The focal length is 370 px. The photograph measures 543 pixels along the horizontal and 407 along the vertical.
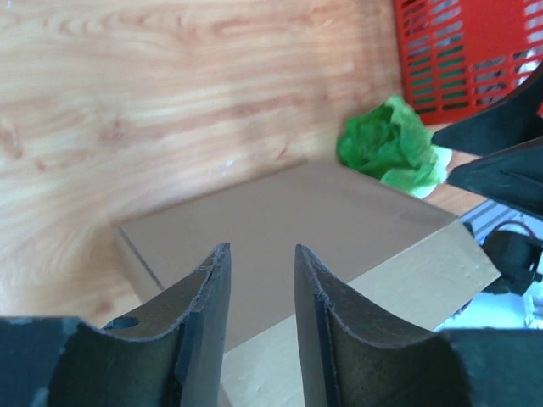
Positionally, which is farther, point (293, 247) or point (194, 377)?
point (293, 247)

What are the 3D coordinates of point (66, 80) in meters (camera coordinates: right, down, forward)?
(-0.188, -0.112, 0.331)

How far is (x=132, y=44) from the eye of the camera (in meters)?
0.364

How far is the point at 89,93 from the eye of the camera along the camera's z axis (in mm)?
342

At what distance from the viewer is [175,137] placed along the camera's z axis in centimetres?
38.6

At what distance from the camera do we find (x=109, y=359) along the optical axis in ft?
0.121

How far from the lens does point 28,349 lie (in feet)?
0.103

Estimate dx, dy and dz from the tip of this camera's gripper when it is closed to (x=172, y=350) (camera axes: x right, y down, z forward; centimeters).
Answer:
(-0.9, 0.1, -10.1)

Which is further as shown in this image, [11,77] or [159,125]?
[159,125]

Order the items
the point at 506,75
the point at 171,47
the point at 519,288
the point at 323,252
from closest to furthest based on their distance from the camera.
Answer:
1. the point at 323,252
2. the point at 171,47
3. the point at 506,75
4. the point at 519,288

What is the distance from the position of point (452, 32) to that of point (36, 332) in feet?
1.924

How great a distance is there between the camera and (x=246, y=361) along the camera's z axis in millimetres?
205

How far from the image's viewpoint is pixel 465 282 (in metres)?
0.302

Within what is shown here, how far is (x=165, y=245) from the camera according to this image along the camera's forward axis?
30.6 centimetres

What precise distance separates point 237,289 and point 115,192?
0.178 m

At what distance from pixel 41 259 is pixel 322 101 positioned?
0.377m

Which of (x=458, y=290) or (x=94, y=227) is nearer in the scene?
(x=458, y=290)

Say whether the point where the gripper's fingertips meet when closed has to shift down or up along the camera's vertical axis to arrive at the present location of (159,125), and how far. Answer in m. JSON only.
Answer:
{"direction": "up", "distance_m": 0.099}

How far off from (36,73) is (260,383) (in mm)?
317

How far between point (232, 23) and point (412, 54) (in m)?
0.296

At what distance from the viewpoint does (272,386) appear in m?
0.208

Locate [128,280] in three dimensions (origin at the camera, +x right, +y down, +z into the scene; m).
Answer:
(-0.140, 0.075, 0.355)

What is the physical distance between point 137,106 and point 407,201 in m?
0.283

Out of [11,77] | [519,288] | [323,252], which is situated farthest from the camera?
[519,288]

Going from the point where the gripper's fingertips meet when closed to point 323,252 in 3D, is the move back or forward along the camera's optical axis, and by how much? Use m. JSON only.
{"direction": "forward", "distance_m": 0.137}

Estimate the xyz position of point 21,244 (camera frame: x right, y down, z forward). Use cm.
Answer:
(-21.6, 3.6, 30.9)

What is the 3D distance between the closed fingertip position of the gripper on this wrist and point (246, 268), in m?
0.128
